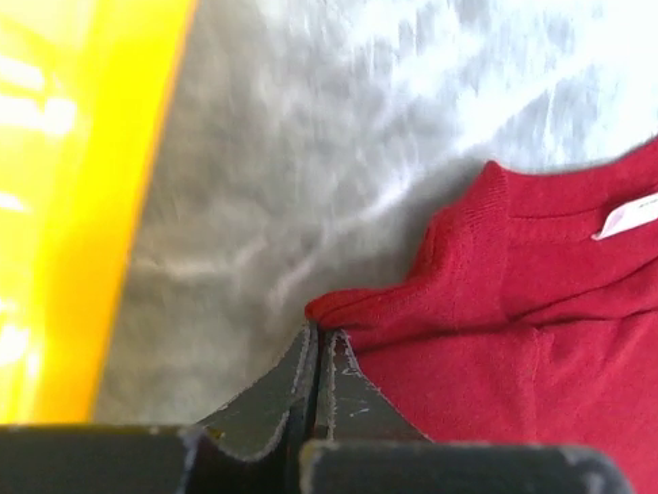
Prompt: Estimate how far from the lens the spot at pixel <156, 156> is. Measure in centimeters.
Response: Roughly 14 centimeters

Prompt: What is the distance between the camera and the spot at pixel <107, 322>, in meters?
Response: Roughly 0.14 meters

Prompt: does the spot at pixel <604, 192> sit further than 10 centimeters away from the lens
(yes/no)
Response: Yes

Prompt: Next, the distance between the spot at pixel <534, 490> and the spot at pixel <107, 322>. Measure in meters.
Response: Roughly 0.13 meters

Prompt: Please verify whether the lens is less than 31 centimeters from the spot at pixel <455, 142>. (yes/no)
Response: Yes

